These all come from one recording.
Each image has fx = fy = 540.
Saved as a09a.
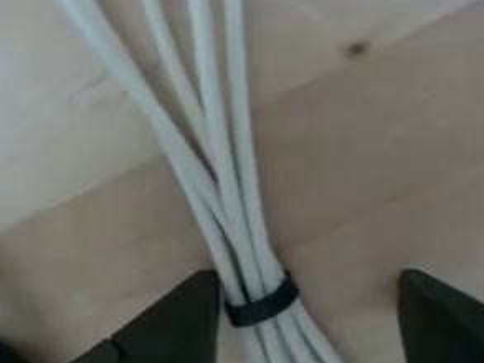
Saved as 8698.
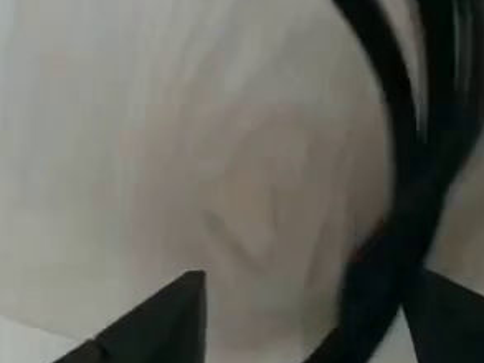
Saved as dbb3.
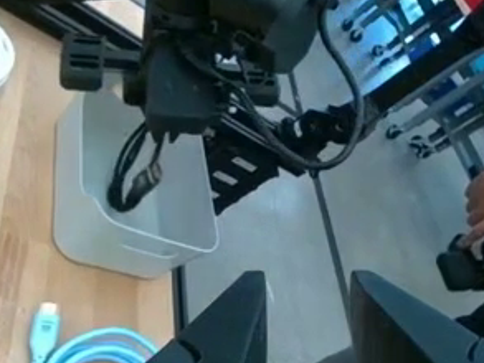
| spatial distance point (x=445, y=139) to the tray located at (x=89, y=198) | 401.7 cm. |
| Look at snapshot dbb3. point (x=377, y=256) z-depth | 293.9 cm. |
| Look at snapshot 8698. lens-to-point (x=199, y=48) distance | 10.4 cm. |
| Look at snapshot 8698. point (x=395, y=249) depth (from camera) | 11.0 cm. |
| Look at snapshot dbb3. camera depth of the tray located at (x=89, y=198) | 45.0 cm. |
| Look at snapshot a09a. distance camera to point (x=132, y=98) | 9.0 cm. |
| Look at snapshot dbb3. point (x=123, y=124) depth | 62.0 cm. |
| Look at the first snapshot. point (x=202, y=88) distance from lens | 8.8 cm. |
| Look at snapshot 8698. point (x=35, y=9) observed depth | 10.8 cm. |
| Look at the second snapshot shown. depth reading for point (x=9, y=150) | 12.0 cm. |
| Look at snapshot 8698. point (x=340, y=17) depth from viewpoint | 9.7 cm. |
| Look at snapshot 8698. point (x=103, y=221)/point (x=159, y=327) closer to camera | Point (x=159, y=327). |
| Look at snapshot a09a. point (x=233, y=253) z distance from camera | 9.7 cm. |
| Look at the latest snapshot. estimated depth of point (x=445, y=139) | 407.8 cm. |
